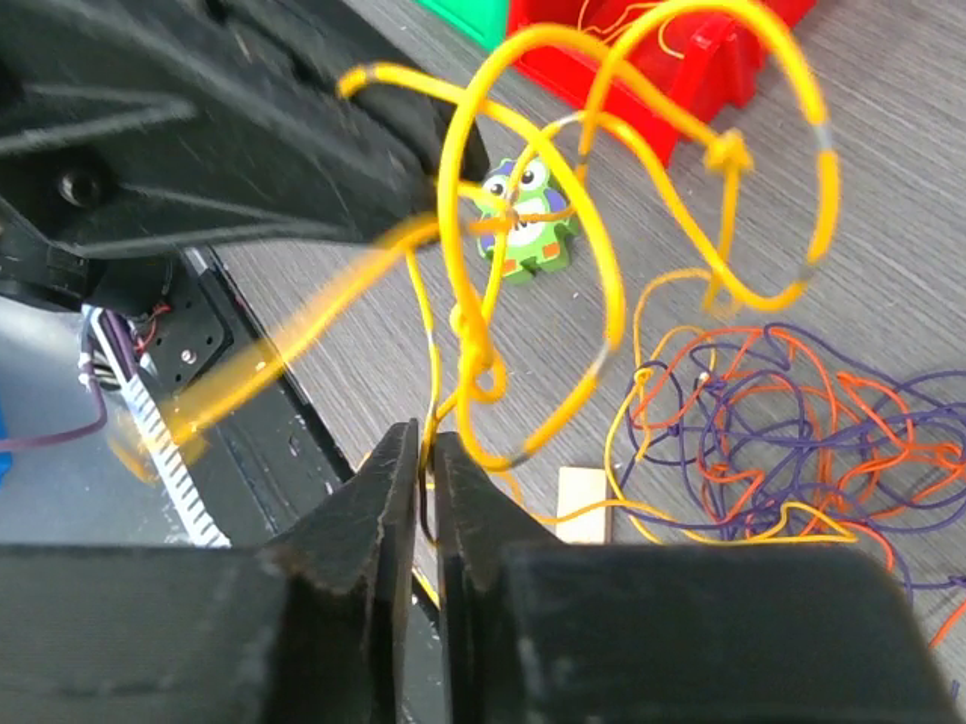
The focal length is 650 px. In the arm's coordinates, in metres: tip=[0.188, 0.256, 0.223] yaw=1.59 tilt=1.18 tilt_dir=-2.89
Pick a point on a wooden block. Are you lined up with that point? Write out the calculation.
Wooden block: pixel (581, 481)
Going straight down, the gripper lands at: (631, 483)
Error right in the picture ≈ -0.021 m
Error up in the picture ≈ 0.001 m
Picture right, in the arm's axes = (cos(yaw), sin(yaw)) = (cos(1.59), sin(1.59)) = (-0.019, 1.000)
Picture up, in the arm's axes = (-sin(yaw), cos(yaw)) = (-1.000, -0.019)
Move = error right × picture right + error up × picture up = -0.021 × (-0.019, 1.000) + 0.001 × (-1.000, -0.019) = (-0.001, -0.021) m
Target = tip + move = (0.188, 0.256) + (-0.001, -0.021) = (0.187, 0.235) m
Length of the move = √((-0.001)² + (-0.021)²) = 0.021 m
Lined up (within 0.02 m)? 0.021 ≥ 0.02, so no
